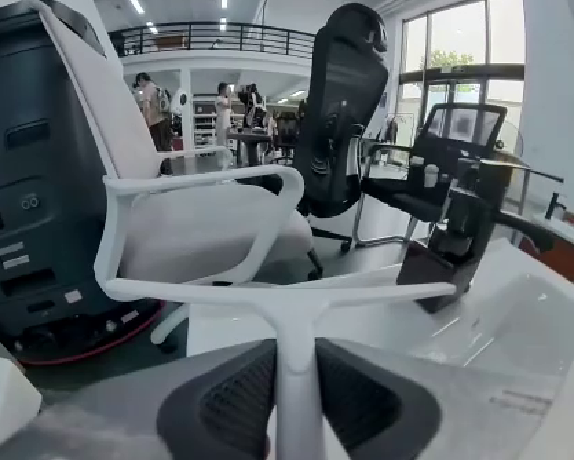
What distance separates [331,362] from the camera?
8.7 centimetres

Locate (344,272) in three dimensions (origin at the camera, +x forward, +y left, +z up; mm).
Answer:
(1002, -288, -209)

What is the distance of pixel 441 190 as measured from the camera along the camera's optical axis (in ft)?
3.000

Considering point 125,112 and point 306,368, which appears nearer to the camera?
point 306,368

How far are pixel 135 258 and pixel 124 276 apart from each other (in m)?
0.042

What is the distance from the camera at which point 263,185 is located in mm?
847

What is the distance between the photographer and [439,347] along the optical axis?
15.8 centimetres

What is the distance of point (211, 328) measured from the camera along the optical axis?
0.590 ft

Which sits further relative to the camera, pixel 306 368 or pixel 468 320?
pixel 468 320

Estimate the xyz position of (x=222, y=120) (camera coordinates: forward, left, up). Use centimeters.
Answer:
(335.2, 114.2, 194.5)

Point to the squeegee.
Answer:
[298,291]

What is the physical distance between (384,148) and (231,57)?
500.3 cm

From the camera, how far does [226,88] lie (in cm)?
323.3

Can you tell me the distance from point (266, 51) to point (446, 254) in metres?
5.967

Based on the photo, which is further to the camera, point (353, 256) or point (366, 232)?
point (366, 232)

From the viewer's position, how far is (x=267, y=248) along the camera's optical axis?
0.372 m

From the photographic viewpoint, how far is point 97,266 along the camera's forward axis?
0.293 metres

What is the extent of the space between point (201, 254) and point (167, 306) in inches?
19.07
